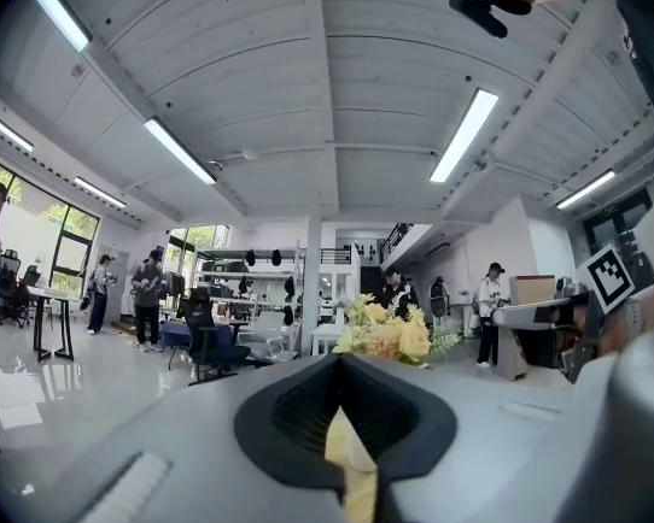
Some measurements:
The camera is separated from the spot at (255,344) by 6.9 feet.
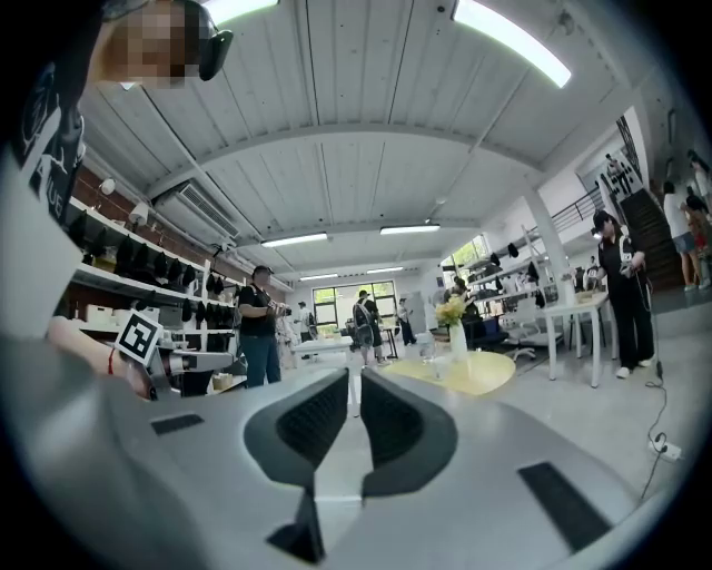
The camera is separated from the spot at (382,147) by 5.5 feet.
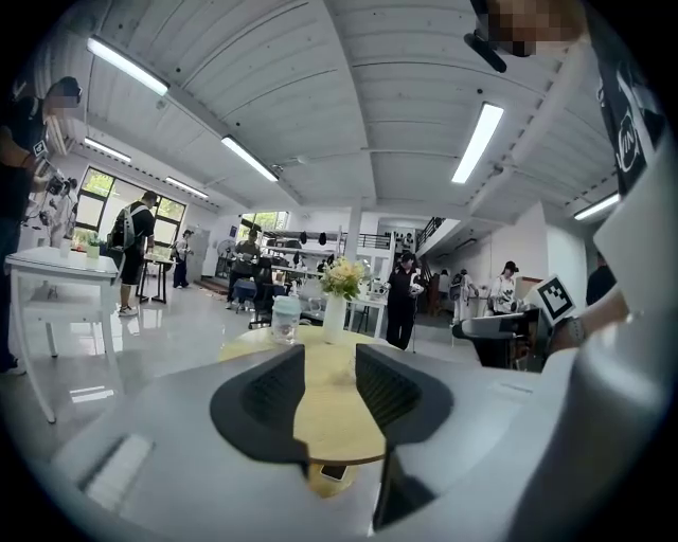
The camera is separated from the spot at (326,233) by 10.4 feet.
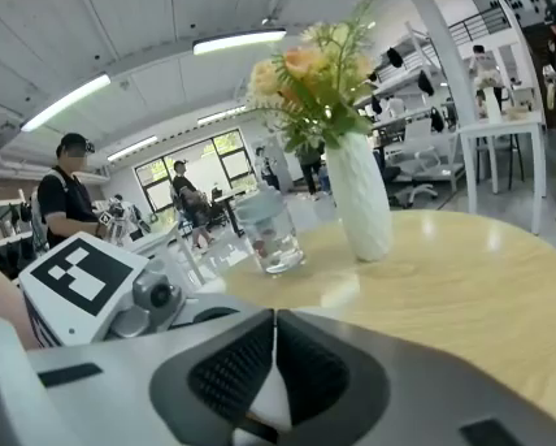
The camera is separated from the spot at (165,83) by 8.3 feet.
